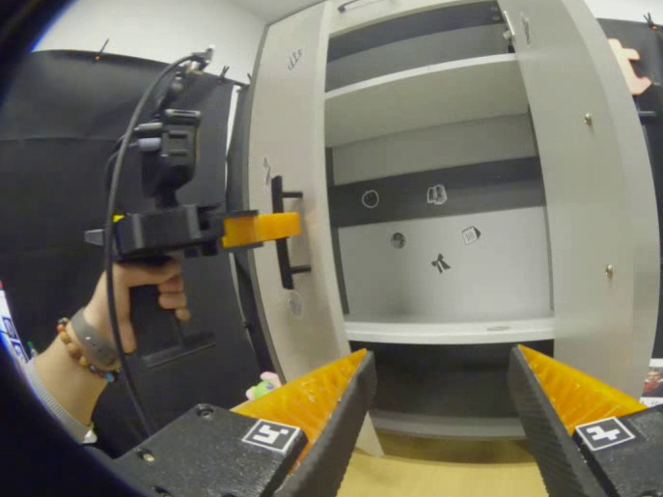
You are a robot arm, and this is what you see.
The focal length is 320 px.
1. Need depth of point (386, 9) from the camera. (in inches)
Point (386, 9) sits about 15.2 inches away.
2. How far off is point (455, 225) from whoever took this picture? (in inches)
23.3 inches or so.
3. In terms of depth, which comes first from the camera: point (435, 94) or point (398, 107)?
It's point (435, 94).
